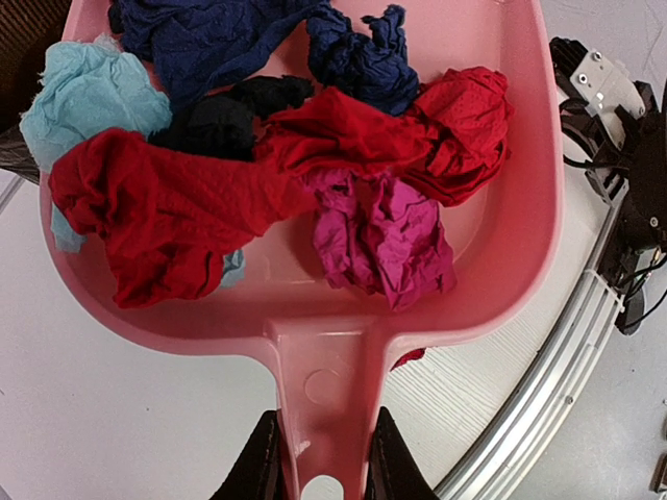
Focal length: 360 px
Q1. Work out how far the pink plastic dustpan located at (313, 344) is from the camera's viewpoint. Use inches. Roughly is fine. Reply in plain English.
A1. Roughly 3 inches.

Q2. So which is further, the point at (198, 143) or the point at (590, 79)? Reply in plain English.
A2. The more distant is the point at (590, 79).

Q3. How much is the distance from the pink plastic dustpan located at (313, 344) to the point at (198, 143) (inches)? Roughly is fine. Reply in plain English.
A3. Best guess: 2 inches.

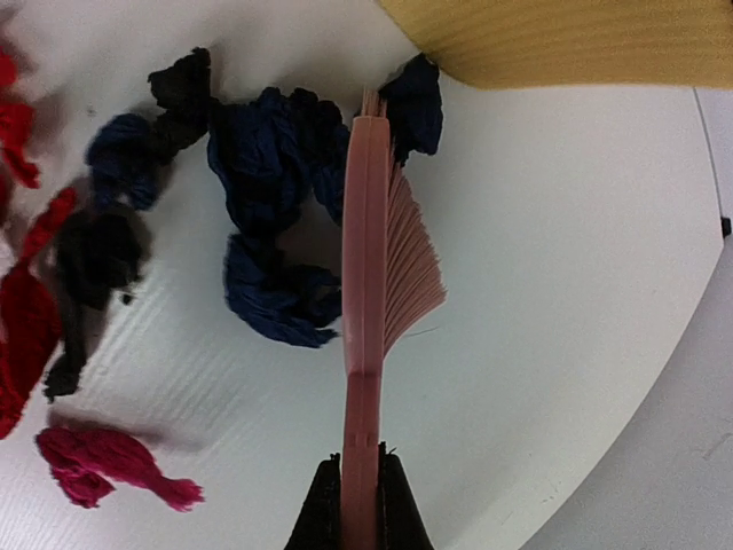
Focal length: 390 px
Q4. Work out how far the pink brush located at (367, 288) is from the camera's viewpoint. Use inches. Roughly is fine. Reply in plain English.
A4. Roughly 4 inches.

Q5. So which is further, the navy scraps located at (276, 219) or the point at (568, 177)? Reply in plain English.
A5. The more distant is the point at (568, 177).

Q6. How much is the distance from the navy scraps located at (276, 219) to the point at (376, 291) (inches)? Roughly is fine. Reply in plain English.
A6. Best guess: 3 inches.

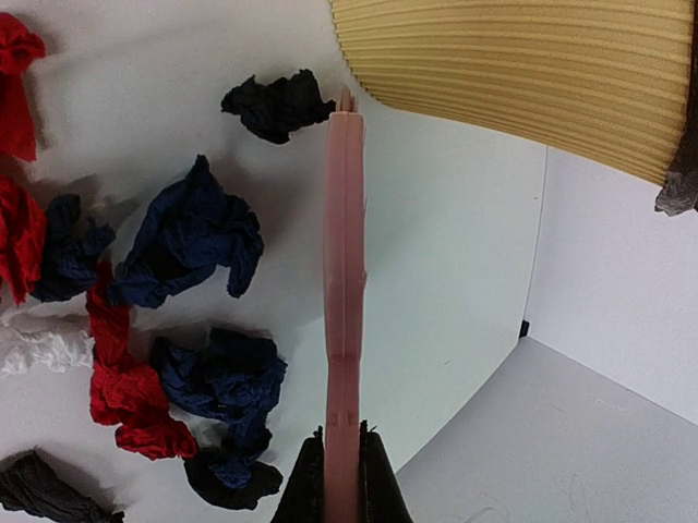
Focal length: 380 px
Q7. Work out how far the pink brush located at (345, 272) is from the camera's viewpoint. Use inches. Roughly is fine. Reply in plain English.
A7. Roughly 4 inches.

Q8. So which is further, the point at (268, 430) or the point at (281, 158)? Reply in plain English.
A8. The more distant is the point at (268, 430).

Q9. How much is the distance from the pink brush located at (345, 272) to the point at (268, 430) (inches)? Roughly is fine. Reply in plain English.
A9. Best guess: 6 inches.

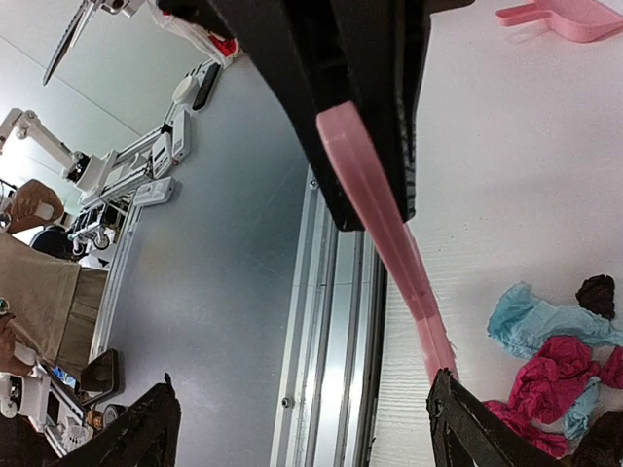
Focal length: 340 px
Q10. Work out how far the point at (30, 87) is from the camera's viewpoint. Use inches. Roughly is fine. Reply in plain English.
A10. Roughly 46 inches.

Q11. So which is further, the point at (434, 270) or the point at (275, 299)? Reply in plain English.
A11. The more distant is the point at (275, 299).

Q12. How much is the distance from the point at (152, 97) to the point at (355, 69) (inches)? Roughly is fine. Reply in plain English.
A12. Best guess: 61 inches.

